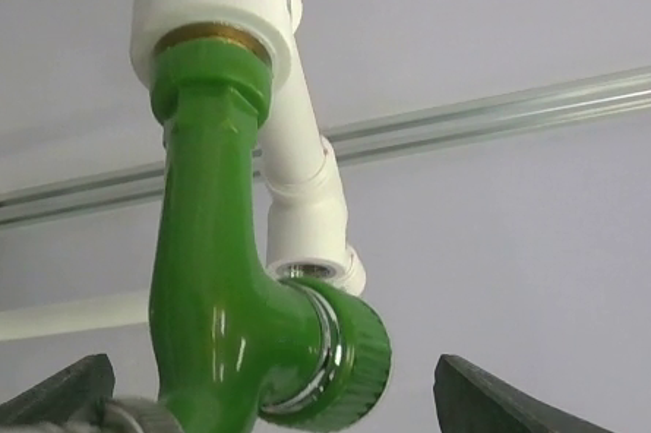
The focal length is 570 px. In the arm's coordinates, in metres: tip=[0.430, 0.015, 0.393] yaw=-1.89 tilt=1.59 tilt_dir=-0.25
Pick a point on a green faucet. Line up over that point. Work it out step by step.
Green faucet: pixel (201, 299)
Where the gripper would land: (271, 364)
Offset right in the picture ≈ -0.044 m
Offset up in the picture ≈ -0.016 m (measured parallel to the ground, though from here the point appears above the landing spot)
Picture right, in the arm's axes = (cos(yaw), sin(yaw)) = (cos(-1.89), sin(-1.89)) = (-0.314, -0.949)
Picture up, in the arm's axes = (-sin(yaw), cos(yaw)) = (0.949, -0.314)
Move = offset right * picture right + offset up * picture up = -0.044 * (-0.314, -0.949) + (-0.016) * (0.949, -0.314) = (-0.001, 0.047) m
New position = tip + move = (0.430, 0.015) + (-0.001, 0.047) = (0.429, 0.062) m
Distance to move = sqrt((-0.001)^2 + 0.047^2) = 0.047 m
Already lined up (within 0.02 m)? 0.047 >= 0.02, so no
